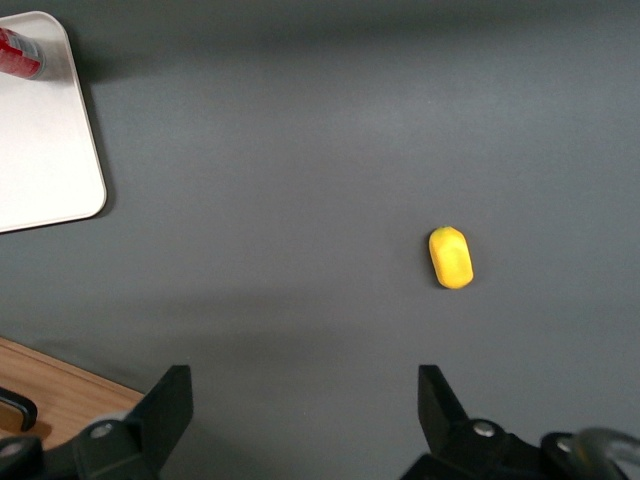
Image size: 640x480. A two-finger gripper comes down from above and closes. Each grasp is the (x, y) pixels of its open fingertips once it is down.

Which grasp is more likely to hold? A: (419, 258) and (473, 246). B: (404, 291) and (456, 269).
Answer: A

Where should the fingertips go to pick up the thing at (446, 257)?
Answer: [[423, 262], [471, 249]]

